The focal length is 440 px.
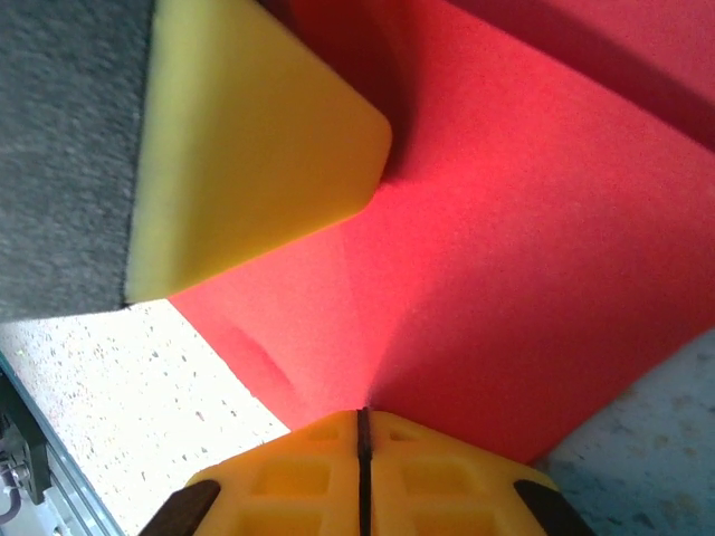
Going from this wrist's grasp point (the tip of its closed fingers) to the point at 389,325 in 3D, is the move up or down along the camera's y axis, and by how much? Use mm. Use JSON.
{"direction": "up", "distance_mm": 25}

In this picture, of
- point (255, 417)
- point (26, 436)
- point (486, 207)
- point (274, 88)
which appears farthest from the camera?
point (26, 436)

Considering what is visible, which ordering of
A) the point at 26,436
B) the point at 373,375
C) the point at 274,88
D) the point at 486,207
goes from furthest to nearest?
the point at 26,436, the point at 373,375, the point at 486,207, the point at 274,88

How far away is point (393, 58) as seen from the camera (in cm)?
7.1

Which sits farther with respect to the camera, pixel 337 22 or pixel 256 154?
pixel 337 22

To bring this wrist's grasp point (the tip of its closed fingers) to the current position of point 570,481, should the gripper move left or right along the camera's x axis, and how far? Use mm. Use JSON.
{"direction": "right", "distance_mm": 32}

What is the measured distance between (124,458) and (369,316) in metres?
0.178

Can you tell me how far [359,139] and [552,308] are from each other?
0.037 m

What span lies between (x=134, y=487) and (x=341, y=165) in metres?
0.209

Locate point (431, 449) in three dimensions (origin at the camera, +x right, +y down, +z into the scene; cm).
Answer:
(1.2, 2.9, 7.2)

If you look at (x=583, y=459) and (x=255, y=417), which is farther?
(x=255, y=417)

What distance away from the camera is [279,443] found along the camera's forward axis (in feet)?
0.244

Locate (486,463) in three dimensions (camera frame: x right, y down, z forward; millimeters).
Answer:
(20, 30, 67)

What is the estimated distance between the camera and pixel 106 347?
0.184 metres

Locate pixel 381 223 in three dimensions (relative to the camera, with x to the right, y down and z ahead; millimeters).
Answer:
(4, -9, 78)

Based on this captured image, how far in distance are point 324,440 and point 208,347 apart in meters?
0.067

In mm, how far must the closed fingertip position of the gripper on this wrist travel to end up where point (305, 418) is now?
20

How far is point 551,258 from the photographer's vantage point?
61 mm

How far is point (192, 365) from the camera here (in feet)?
0.455

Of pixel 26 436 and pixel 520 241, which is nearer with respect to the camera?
pixel 520 241

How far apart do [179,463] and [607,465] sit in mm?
151

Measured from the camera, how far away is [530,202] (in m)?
0.062

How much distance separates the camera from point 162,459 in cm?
17.3

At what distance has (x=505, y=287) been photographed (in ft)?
0.218

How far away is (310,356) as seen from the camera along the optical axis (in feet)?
0.324

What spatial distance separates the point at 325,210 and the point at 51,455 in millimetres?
337

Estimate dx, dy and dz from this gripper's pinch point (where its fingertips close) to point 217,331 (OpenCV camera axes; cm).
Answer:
(-4.2, -1.8, 3.1)
